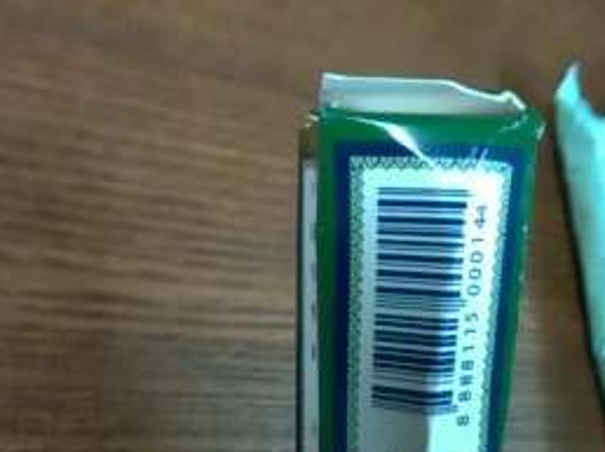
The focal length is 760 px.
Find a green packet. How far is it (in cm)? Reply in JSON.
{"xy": [416, 144], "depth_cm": 7.4}
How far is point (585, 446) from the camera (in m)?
0.204
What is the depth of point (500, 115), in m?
0.077
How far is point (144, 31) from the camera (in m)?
0.145
